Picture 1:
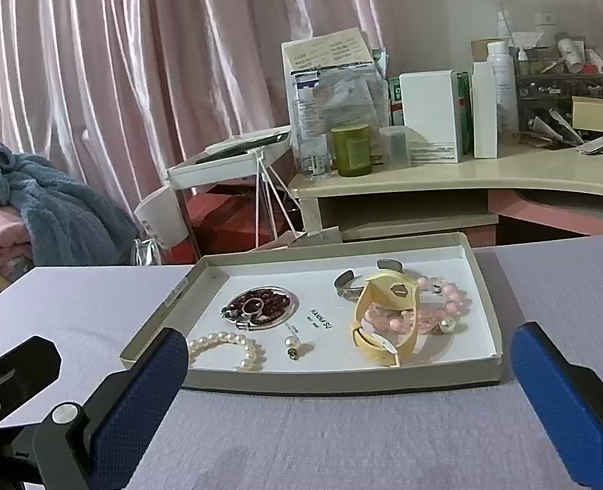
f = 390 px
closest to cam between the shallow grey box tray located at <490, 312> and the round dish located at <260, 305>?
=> the shallow grey box tray
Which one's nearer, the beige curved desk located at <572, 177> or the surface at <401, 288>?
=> the surface at <401, 288>
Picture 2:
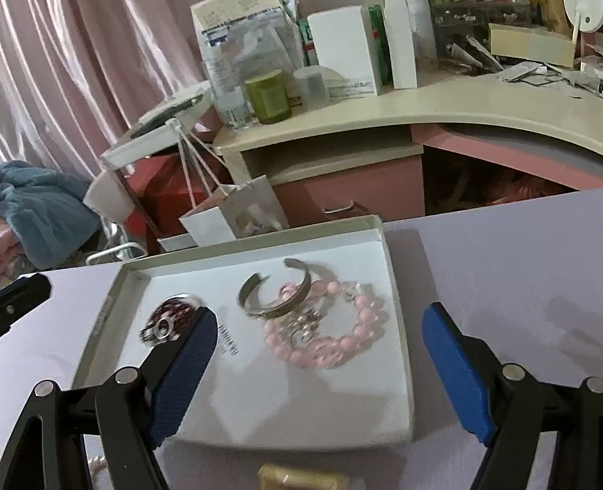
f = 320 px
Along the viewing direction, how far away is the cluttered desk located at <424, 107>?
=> 0.496 meters
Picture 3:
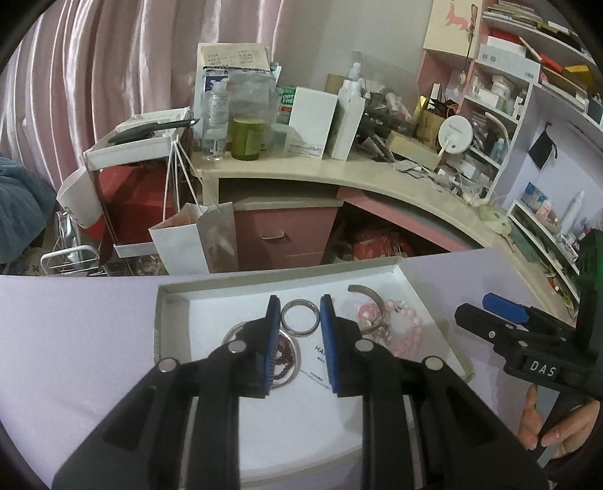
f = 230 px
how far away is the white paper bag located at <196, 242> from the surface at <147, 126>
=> 0.293 meters
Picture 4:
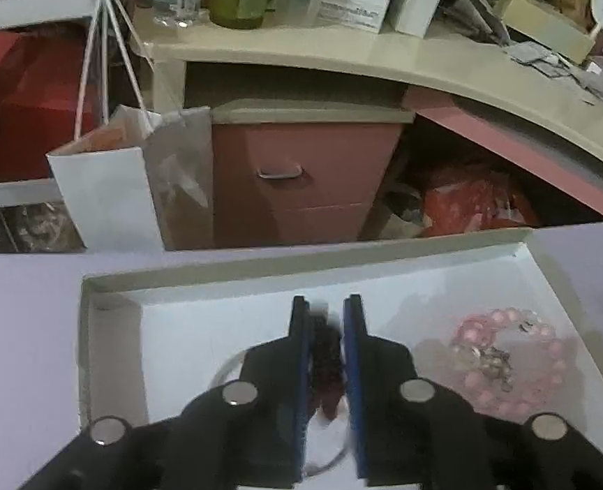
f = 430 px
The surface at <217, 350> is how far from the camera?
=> 0.214 meters
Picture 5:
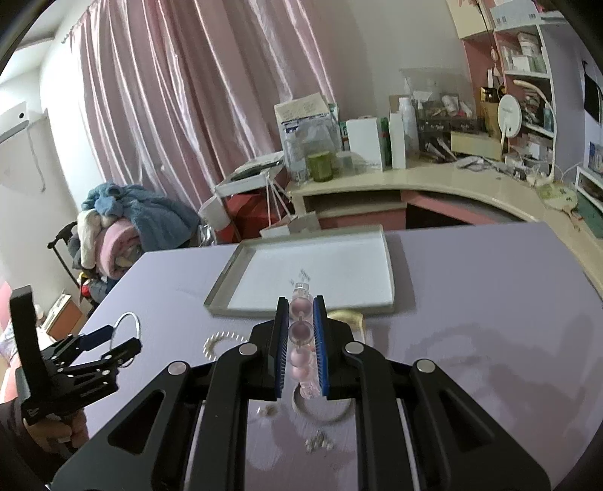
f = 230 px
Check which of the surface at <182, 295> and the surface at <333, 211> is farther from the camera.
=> the surface at <333, 211>
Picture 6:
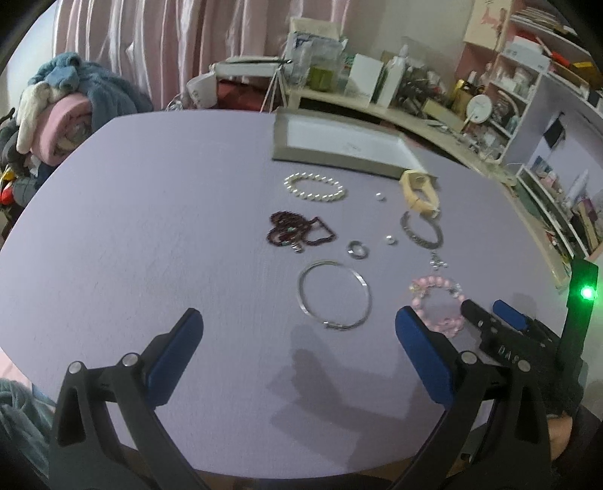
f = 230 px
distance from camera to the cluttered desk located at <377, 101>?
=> 0.769 meters
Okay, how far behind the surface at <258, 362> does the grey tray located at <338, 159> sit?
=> 0.169 meters
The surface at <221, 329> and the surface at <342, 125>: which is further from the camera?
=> the surface at <342, 125>
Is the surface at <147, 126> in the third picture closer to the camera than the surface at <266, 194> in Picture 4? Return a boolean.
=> true
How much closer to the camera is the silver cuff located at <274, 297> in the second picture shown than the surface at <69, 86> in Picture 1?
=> 0.854 meters
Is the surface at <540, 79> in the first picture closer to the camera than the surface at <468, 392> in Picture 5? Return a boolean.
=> false
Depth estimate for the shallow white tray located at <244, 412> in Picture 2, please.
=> 0.208 meters
